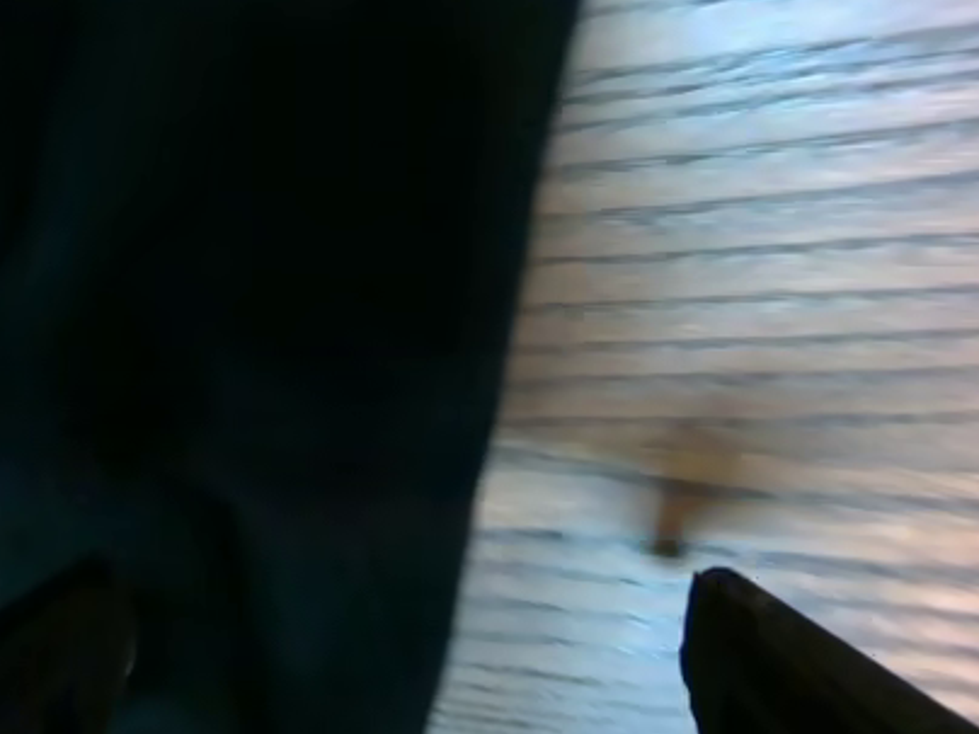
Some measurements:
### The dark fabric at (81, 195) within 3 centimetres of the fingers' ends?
no

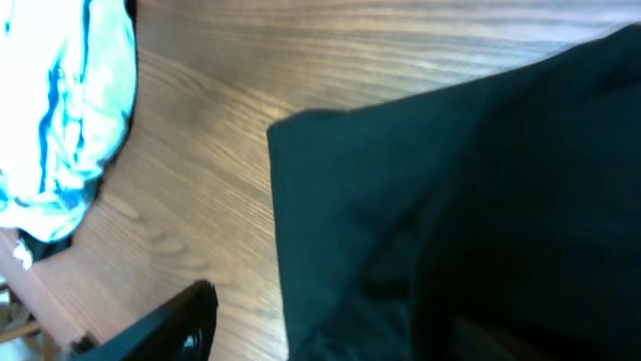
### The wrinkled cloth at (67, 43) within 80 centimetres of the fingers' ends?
yes

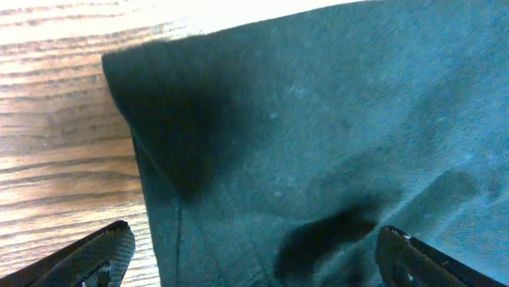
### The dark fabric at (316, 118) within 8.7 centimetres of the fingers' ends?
yes

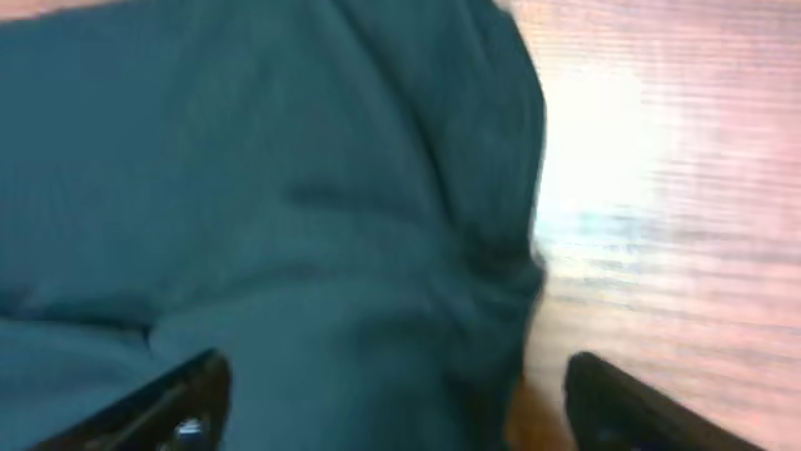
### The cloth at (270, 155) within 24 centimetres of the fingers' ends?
yes

